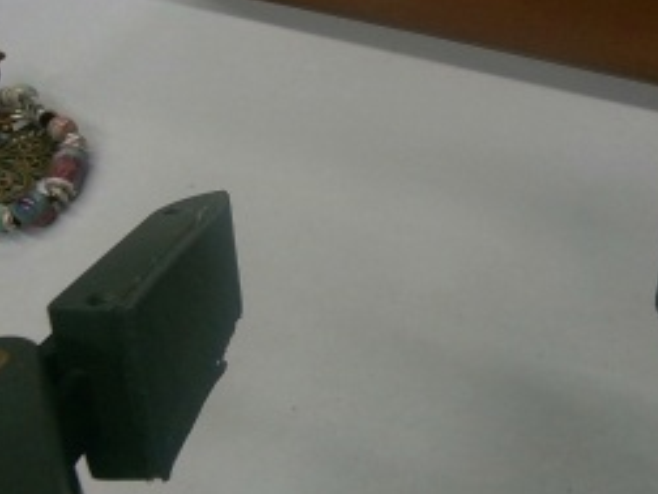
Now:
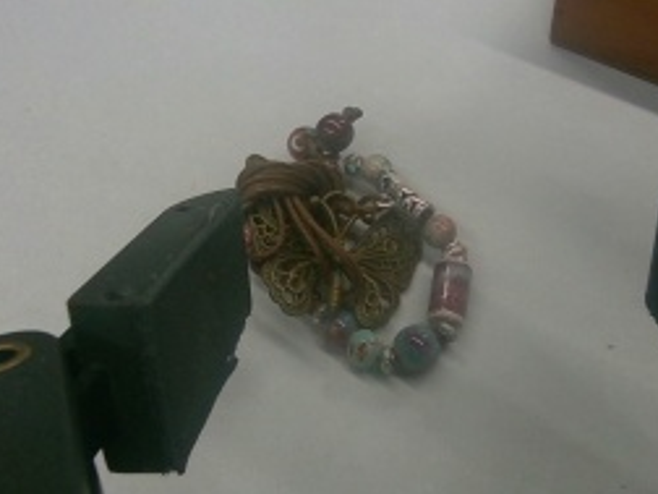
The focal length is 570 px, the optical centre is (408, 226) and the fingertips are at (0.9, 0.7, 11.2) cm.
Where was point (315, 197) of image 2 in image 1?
out of view
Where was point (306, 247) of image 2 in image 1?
out of view
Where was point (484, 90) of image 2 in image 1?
[135, 29]
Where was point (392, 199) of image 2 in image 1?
[27, 113]
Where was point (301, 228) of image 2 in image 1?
out of view
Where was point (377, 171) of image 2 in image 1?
[18, 95]
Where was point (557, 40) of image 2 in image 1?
out of view
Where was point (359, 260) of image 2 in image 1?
out of view
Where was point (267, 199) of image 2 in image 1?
out of view
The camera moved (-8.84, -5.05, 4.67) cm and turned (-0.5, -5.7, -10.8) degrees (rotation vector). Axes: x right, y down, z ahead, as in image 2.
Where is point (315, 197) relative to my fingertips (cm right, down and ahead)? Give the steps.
Match in image 1: out of view, so can't triangulate
Estimated depth ~ 13.2 cm
Right of the camera = (x - centre x) * depth / focal length = (315 - 408) * 13.2 / 570 = -2.2 cm
Down from the camera = (y - centre y) * depth / focal length = (197 - 226) * 13.2 / 570 = -0.7 cm
Offset = (right, down, depth) - fingertips = (-2.2, -0.7, 13.2) - (0.9, 0.7, 11.2) = (-3.1, -1.4, 2.0) cm
Between the fingers? no
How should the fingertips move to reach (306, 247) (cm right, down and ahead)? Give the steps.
Match in image 1: out of view, so can't triangulate
Estimated depth ~ 12.4 cm
Right of the camera = (x - centre x) * depth / focal length = (306 - 408) * 12.4 / 570 = -2.2 cm
Down from the camera = (y - centre y) * depth / focal length = (247 - 226) * 12.4 / 570 = 0.5 cm
Offset = (right, down, depth) - fingertips = (-2.2, 0.5, 12.4) - (0.9, 0.7, 11.2) = (-3.1, -0.2, 1.2) cm
Between the fingers? maybe
